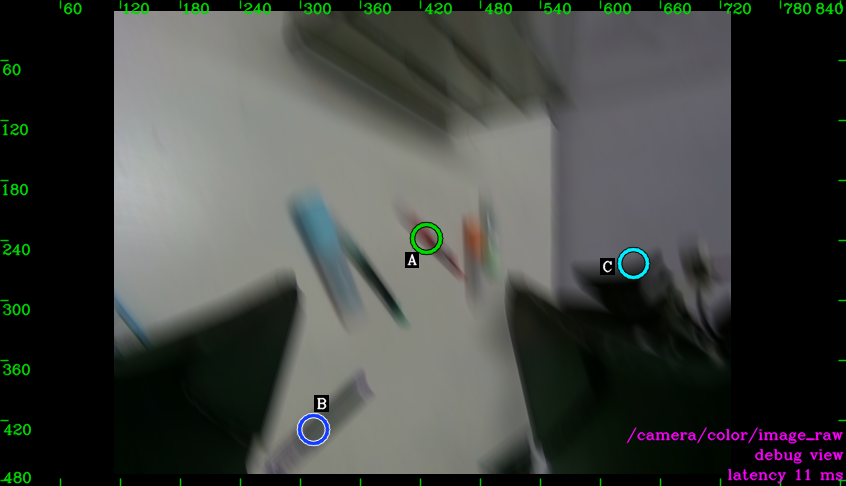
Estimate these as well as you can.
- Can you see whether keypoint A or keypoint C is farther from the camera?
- Keypoint C is further away.
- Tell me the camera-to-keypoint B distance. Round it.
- 31 centimetres.
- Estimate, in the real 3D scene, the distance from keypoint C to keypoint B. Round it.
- approx 73 centimetres
